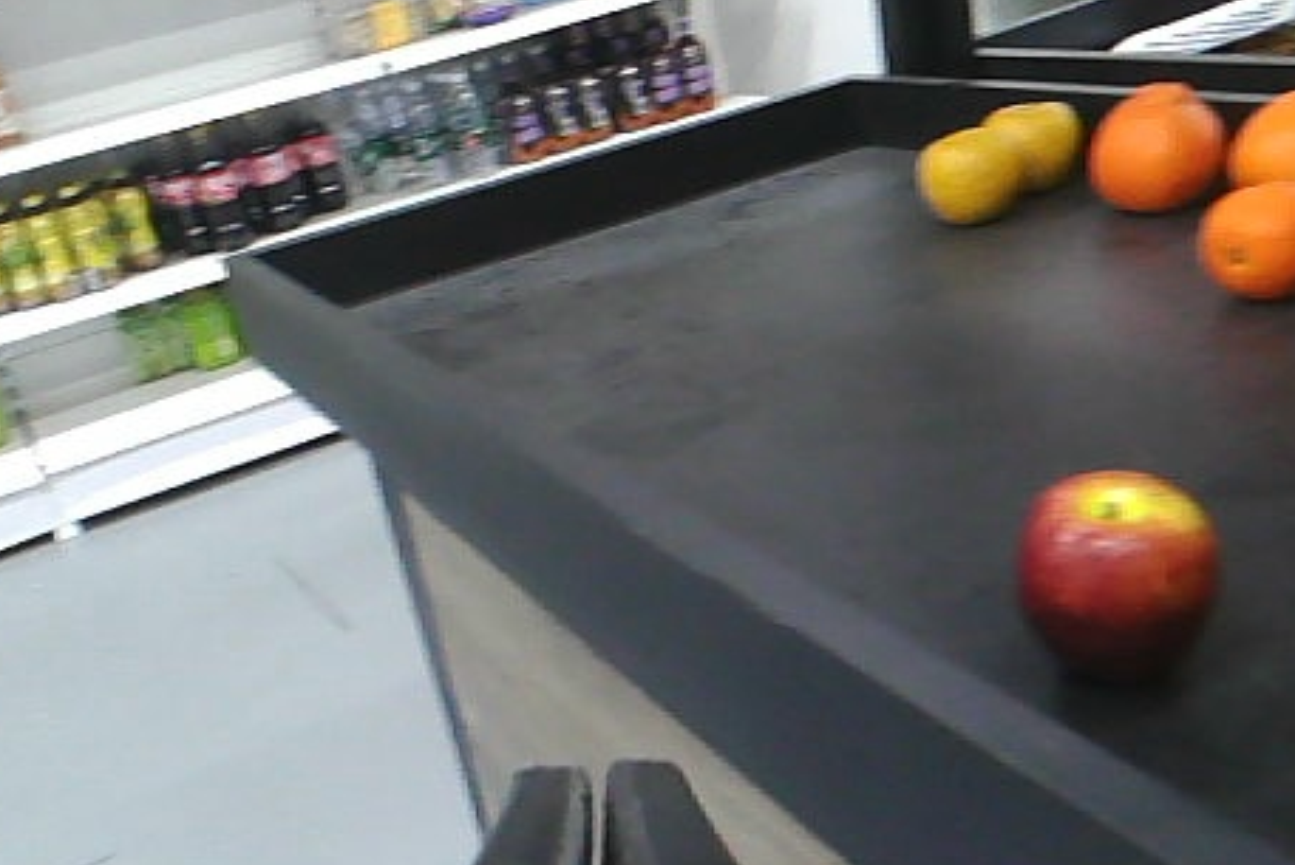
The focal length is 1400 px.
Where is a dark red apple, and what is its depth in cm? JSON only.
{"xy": [1117, 548], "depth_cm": 53.5}
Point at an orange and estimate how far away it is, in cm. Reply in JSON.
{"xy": [1262, 233], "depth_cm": 88.3}
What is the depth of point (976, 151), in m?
1.162
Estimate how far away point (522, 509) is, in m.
0.784
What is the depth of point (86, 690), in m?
2.223
